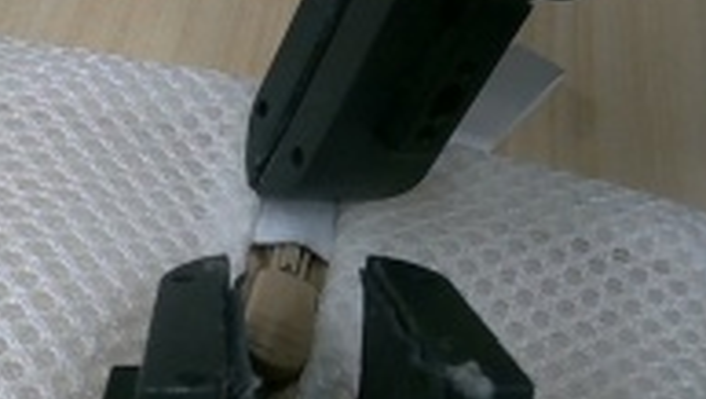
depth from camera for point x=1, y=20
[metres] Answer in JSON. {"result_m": 0.144}
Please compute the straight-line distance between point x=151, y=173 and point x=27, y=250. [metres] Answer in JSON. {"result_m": 0.023}
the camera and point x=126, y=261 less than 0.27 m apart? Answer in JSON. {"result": true}
